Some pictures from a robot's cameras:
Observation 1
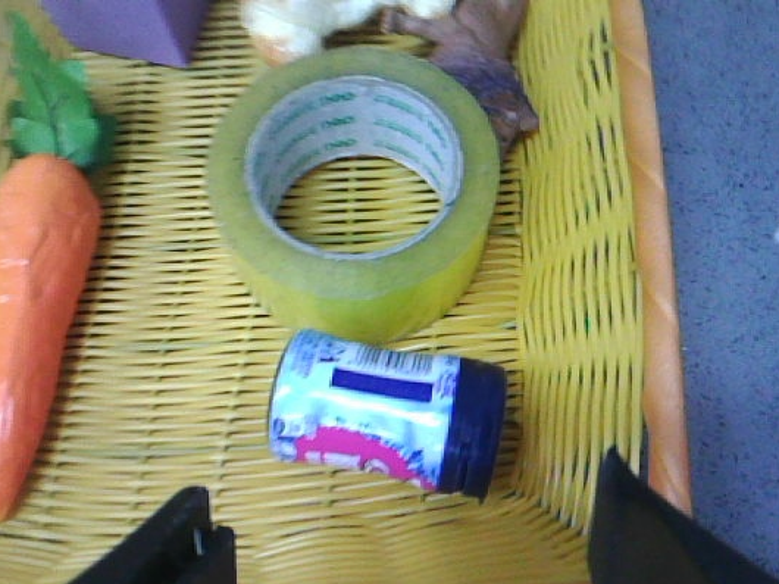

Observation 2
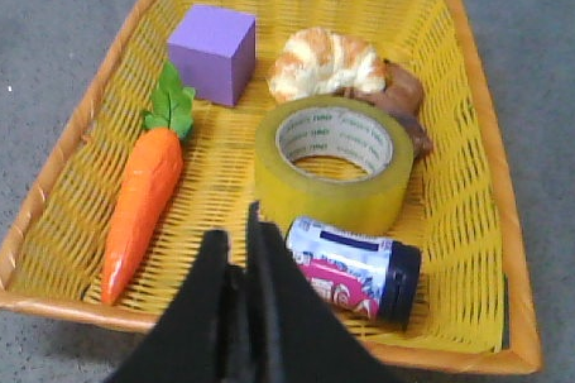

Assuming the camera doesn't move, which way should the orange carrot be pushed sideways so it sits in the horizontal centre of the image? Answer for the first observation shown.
right
